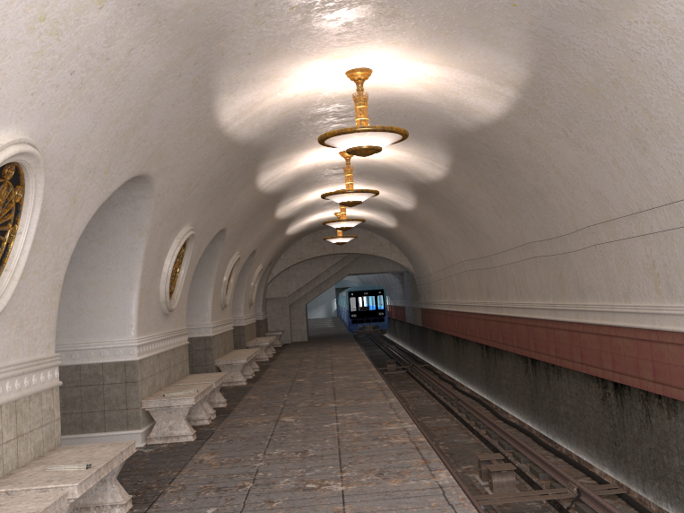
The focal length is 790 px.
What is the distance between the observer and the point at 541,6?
6209 millimetres

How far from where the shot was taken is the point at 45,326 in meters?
6.27

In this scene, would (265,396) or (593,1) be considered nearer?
(593,1)

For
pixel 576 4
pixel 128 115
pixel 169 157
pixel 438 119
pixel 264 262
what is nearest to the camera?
pixel 576 4

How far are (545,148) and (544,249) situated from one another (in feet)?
9.20

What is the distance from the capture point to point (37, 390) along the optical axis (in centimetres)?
600

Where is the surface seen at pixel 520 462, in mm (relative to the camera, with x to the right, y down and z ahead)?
(2564, 2954, 11403)

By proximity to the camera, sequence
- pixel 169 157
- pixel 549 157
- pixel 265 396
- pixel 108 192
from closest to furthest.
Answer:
1. pixel 108 192
2. pixel 169 157
3. pixel 549 157
4. pixel 265 396

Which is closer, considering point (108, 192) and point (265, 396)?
point (108, 192)

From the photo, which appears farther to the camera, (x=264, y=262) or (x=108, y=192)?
(x=264, y=262)

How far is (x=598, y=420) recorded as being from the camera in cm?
1047

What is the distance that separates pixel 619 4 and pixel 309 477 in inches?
179

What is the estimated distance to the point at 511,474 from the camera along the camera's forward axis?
10271mm

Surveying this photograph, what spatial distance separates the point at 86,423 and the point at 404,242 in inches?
670

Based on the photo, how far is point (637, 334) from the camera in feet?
28.4

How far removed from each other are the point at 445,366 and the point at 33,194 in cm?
2003

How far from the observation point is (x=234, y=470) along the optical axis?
24.5 ft

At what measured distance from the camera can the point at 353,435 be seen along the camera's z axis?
8.84 m

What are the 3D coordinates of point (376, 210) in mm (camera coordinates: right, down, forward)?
(962, -1269, 21770)

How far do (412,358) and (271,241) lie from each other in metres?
11.1

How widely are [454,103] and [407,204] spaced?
9022 mm

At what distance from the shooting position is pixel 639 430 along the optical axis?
906 centimetres

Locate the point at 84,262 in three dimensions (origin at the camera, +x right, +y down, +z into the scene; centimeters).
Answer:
(-290, 6, 912)
